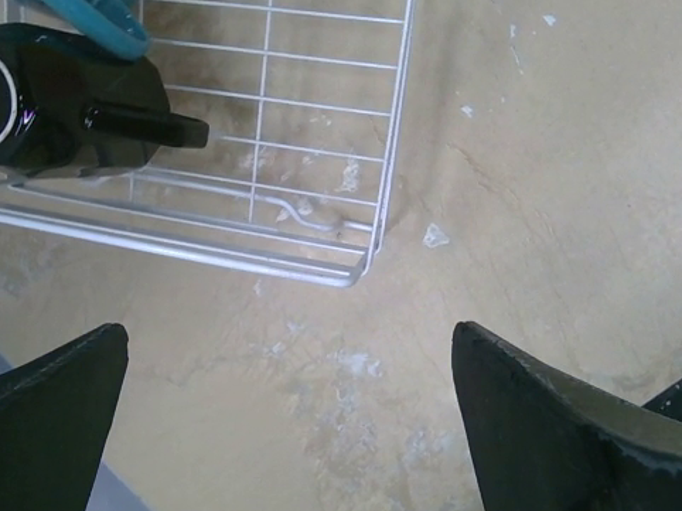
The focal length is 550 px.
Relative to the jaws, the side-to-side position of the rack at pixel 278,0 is 1.7 centimeters to the left.
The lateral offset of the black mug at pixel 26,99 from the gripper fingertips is 12.3 centimeters to the left.
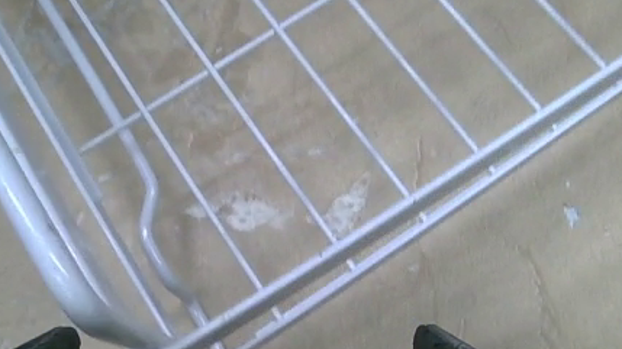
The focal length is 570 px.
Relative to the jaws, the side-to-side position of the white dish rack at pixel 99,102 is 6.5 centimeters to the left.
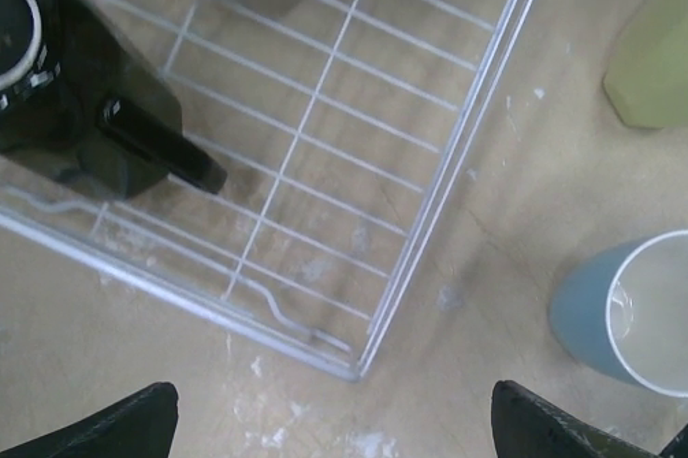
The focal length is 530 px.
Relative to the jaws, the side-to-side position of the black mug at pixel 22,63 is 11.4 centimeters to the left.
